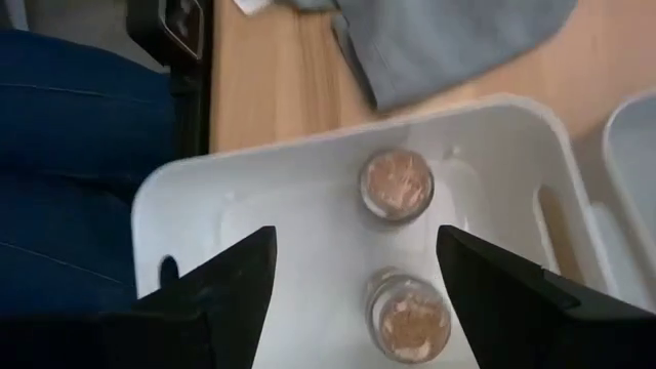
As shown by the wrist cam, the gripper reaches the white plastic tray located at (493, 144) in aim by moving up.
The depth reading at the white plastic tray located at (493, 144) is nineteen centimetres.
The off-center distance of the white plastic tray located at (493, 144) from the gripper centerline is eight centimetres right.
